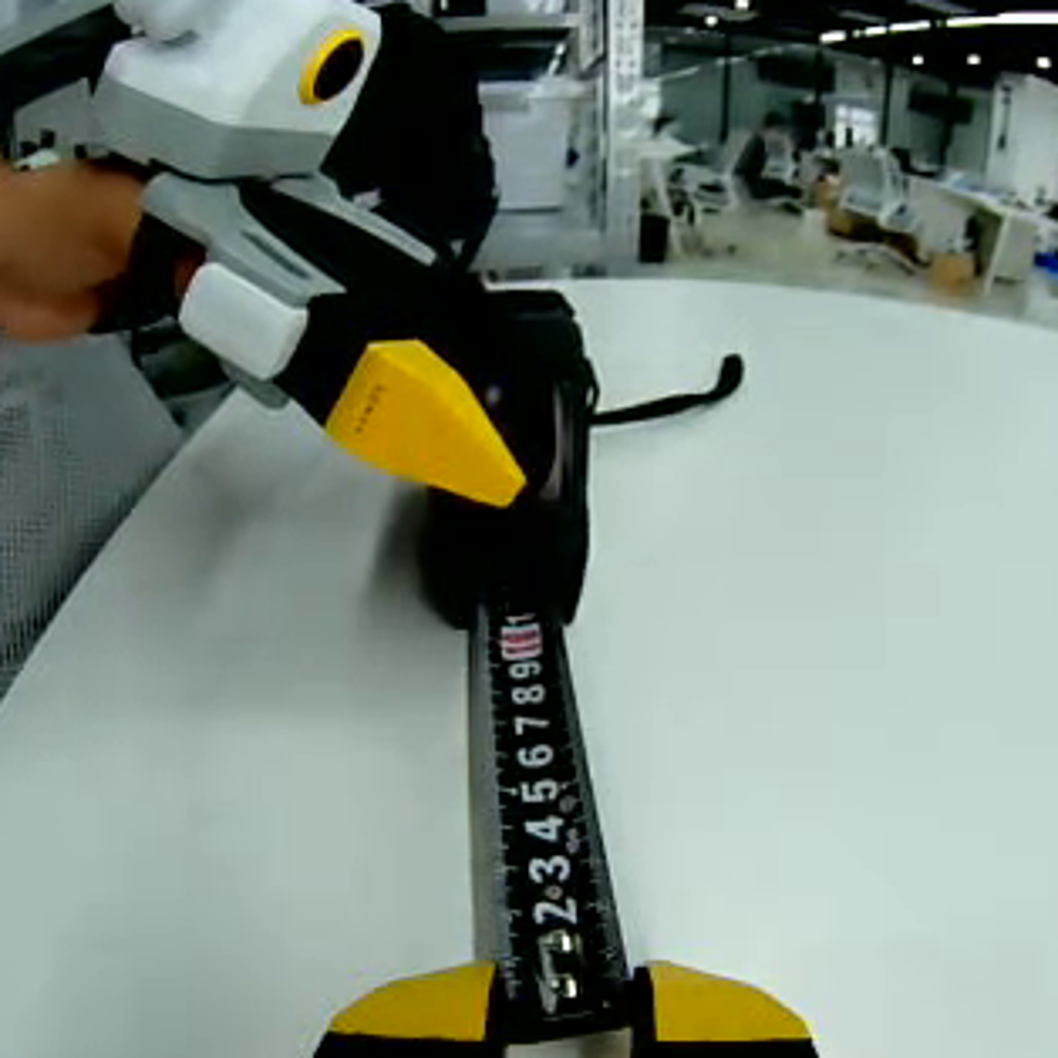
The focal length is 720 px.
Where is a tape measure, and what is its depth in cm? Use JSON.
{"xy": [550, 935], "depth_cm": 12.0}
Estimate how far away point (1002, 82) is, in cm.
349.6
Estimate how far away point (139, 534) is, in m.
0.256
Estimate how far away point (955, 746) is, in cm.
17.4
